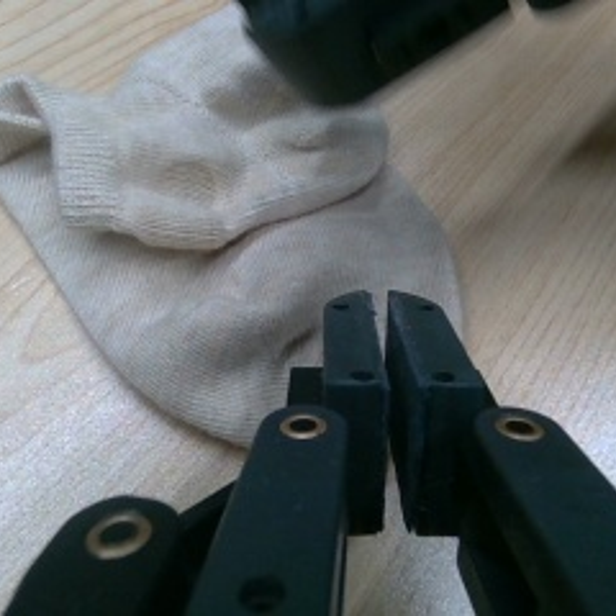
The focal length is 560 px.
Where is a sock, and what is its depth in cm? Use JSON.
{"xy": [209, 198], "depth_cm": 12.4}
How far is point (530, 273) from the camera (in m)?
0.133
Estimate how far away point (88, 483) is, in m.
0.100
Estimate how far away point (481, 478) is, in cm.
6.4
